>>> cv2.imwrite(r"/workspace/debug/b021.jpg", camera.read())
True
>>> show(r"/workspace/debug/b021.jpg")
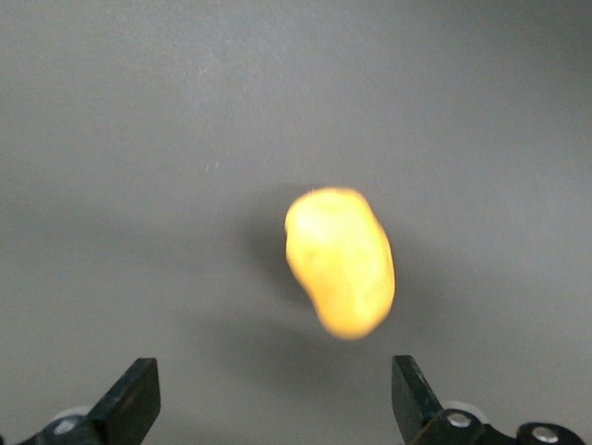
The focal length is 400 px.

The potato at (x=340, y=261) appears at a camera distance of 9 in.
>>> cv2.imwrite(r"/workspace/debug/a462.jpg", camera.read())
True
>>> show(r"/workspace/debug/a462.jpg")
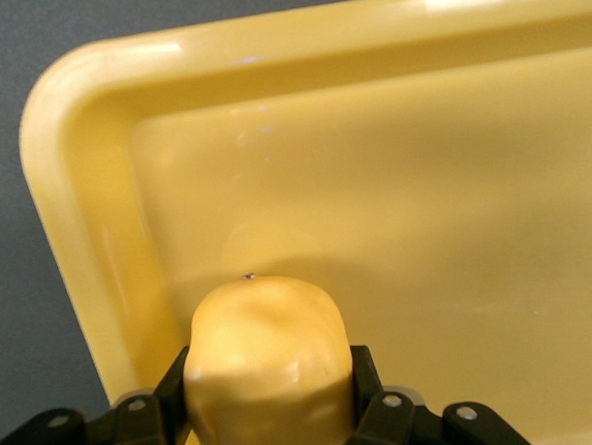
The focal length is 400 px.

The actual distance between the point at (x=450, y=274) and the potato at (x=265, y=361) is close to 4 in.
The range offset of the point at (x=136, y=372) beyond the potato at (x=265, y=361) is 1 in.
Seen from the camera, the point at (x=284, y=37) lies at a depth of 5 in.
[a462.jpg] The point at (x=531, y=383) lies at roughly 8 in from the camera.
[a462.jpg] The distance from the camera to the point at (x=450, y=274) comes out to 7 in.
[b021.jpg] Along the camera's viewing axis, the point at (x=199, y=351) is 12 in out.
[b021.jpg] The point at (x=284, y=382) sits 12 in from the camera.
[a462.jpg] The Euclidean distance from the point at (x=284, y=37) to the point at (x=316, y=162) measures 2 in.
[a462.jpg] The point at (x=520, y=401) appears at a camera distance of 8 in.
